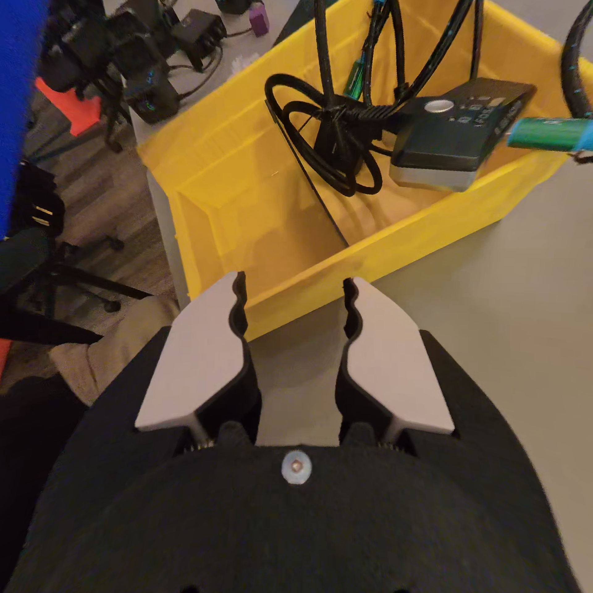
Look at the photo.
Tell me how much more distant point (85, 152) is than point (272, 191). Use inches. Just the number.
66.9
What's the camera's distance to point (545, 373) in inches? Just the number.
7.0
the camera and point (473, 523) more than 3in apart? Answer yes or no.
No
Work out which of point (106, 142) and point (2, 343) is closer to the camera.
point (2, 343)
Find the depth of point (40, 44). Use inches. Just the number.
4.1
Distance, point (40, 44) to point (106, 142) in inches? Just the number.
91.6
